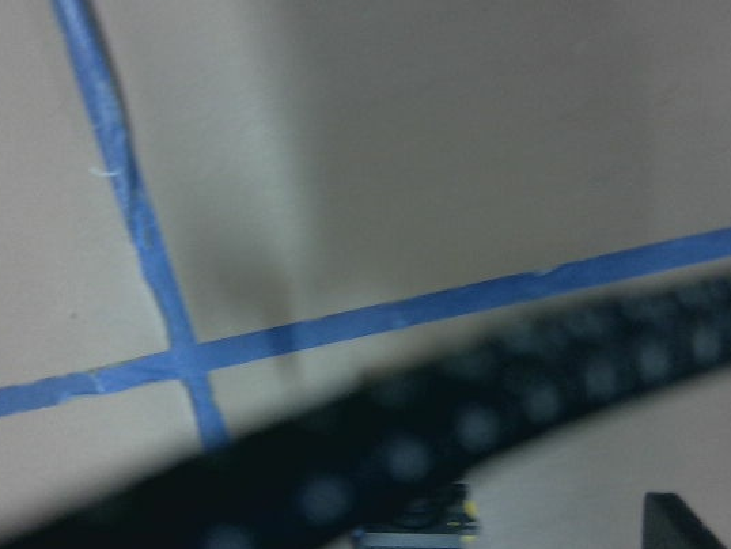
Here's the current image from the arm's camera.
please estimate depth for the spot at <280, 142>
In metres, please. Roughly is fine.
0.20
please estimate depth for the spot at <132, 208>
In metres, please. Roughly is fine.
0.21
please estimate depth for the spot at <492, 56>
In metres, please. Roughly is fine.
0.20
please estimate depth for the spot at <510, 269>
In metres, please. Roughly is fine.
0.21
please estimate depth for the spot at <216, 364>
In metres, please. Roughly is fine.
0.22
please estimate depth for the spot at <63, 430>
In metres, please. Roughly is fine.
0.22
